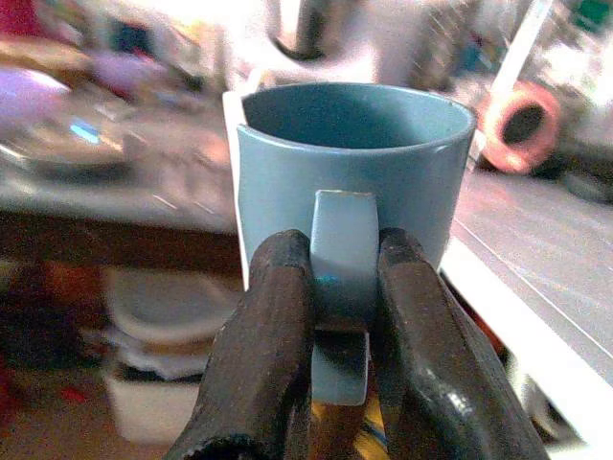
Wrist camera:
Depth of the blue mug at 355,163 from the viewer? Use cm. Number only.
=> 9.2
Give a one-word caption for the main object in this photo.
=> Mug
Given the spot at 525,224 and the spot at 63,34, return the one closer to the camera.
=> spot at 525,224
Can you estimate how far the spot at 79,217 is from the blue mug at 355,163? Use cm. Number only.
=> 32.7
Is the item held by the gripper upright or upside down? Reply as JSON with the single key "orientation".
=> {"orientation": "upright"}
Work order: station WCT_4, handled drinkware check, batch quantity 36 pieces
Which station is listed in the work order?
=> Station WCT_4
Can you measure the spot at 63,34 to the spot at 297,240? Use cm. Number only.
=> 102.4
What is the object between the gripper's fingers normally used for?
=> Drinking hot beverages
